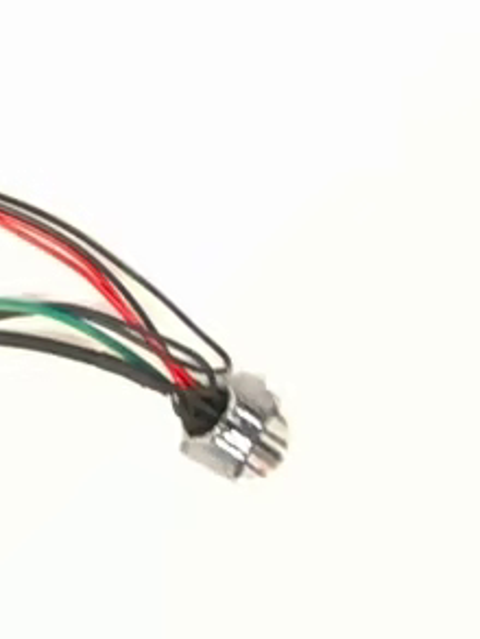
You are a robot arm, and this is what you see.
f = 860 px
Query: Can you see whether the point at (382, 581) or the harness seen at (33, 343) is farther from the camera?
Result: Comparing how far the point at (382, 581) and the harness seen at (33, 343) are from the camera, the farther is the point at (382, 581).
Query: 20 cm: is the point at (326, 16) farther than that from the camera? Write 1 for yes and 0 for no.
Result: 1
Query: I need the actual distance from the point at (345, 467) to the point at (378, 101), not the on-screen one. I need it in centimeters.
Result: A straight line from the point at (345, 467) to the point at (378, 101) would be 13.6 cm long.
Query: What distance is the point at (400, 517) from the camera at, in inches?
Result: The distance between the lens and the point at (400, 517) is 13.0 in.
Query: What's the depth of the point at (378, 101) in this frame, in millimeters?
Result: The point at (378, 101) has a depth from the camera of 314 mm.
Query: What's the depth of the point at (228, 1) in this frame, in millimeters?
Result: The camera is separated from the point at (228, 1) by 295 mm.
